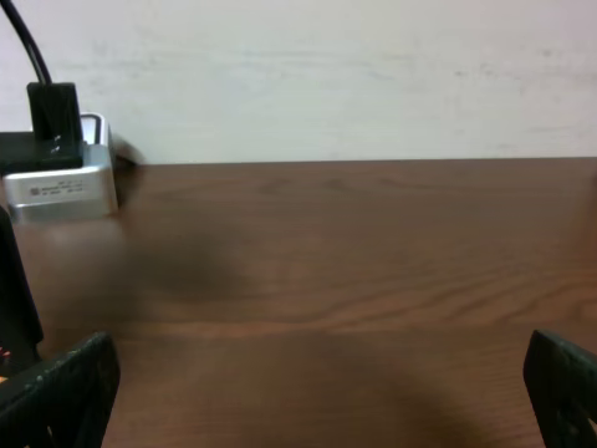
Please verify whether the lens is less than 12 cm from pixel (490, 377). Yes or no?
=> No
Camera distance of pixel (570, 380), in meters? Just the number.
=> 0.077
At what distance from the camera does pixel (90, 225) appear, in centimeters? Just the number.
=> 46.1
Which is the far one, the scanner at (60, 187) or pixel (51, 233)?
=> pixel (51, 233)
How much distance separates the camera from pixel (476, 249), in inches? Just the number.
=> 16.5
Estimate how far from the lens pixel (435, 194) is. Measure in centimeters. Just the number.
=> 52.6
